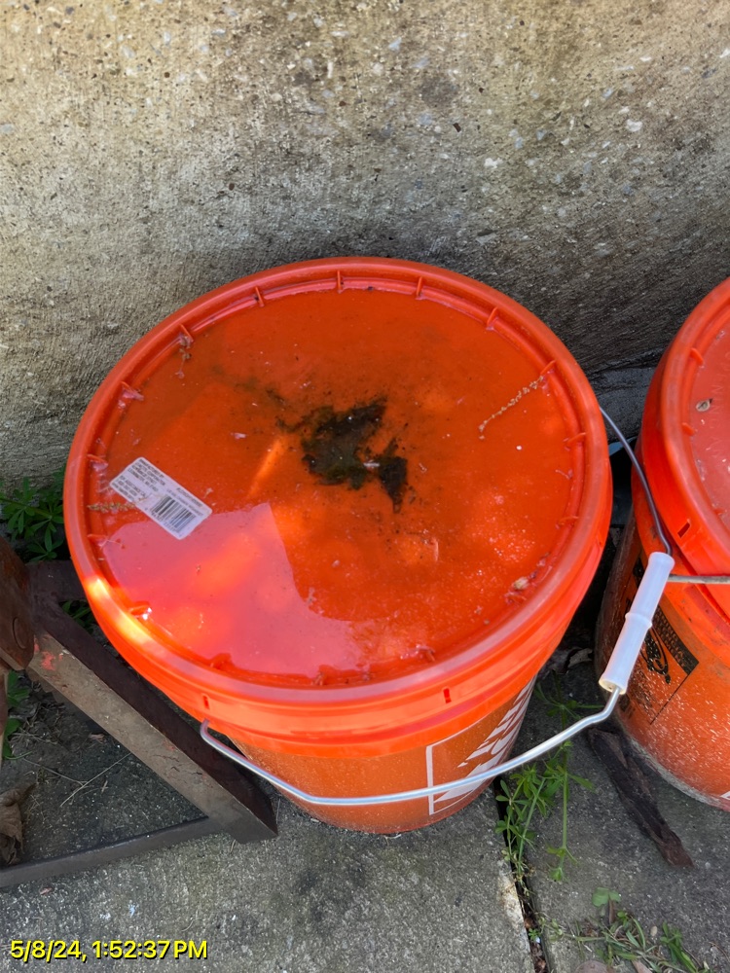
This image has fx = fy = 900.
Ignore everything else; how wide is the rusted metal bar seen at column 142, row 718?
4.3 cm
which of the metal wire handle seen at column 605, row 681 and the rusted metal bar seen at column 142, row 718 does the camera see from farther away
The rusted metal bar
Edge to edge, how wide is the metal wire handle seen at column 605, row 681?
24.8 cm
